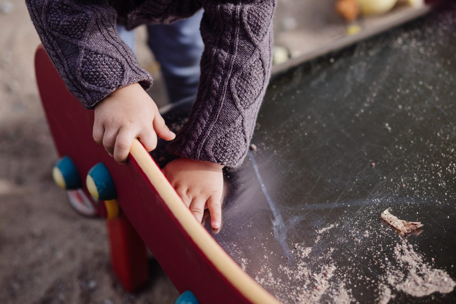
- real length of the dry leaf at column 400, row 223: 3.8 cm
- the dry leaf at column 400, row 223 depth value: 51.1 cm
